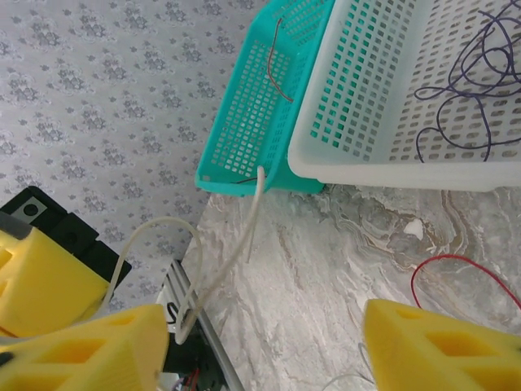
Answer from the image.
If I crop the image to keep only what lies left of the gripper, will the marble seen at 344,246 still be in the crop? no
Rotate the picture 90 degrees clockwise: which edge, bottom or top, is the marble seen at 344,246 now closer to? bottom
